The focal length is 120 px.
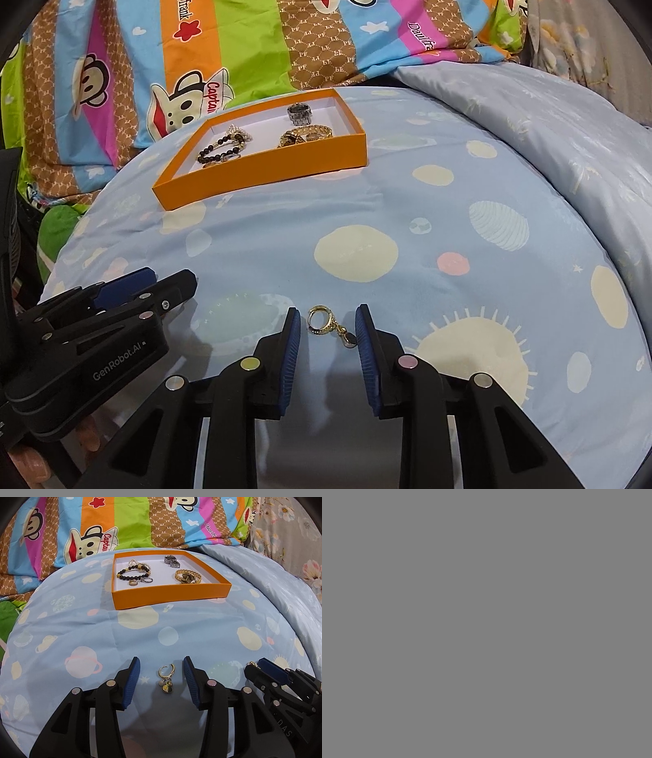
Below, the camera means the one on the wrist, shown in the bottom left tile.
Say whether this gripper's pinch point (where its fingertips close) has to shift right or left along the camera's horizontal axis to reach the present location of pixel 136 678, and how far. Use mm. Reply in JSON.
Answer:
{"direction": "left", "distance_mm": 22}

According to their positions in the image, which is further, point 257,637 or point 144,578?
point 144,578

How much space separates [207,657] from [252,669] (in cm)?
5.9

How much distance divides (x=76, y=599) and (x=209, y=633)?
0.741 ft

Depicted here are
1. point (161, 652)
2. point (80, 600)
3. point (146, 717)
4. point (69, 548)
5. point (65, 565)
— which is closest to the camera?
point (146, 717)

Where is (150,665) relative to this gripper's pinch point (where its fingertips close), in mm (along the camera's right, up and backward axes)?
(-10, -4, 8)

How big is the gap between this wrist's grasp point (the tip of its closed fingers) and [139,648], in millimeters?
27

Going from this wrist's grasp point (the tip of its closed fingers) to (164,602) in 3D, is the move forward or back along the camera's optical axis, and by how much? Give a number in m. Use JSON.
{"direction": "forward", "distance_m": 0.051}

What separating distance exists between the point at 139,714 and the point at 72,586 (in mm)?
273

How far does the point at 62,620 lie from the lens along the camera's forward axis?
150 mm

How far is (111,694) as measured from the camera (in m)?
0.067

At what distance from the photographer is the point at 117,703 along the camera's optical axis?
61mm

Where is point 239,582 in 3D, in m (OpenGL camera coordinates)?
(0.223, 0.128, -0.281)

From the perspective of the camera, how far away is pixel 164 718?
8.9 cm

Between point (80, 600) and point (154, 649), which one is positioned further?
point (80, 600)

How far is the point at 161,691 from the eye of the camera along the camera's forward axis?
106 mm

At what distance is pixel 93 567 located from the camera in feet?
0.896

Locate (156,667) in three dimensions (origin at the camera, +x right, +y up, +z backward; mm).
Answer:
(-5, -41, -122)

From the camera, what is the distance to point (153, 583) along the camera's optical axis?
224 millimetres

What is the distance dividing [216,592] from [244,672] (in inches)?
5.59

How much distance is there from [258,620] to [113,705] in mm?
251

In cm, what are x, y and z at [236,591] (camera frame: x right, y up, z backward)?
(17.4, 8.3, -23.9)

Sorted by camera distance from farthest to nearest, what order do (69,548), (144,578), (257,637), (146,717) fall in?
(69,548)
(144,578)
(257,637)
(146,717)

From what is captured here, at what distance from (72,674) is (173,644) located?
123 mm

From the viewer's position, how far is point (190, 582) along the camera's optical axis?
21.9cm

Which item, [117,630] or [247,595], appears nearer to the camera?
[117,630]

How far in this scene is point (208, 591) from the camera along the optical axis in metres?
0.191
